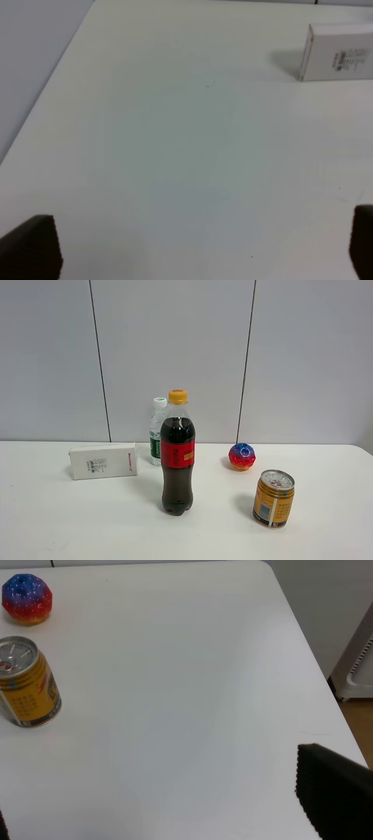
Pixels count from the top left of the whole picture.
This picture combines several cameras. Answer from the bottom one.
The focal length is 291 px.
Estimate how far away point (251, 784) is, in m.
0.360
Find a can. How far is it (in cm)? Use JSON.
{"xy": [30, 691], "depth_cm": 36.2}
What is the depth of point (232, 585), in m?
0.678
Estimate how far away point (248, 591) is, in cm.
66.8
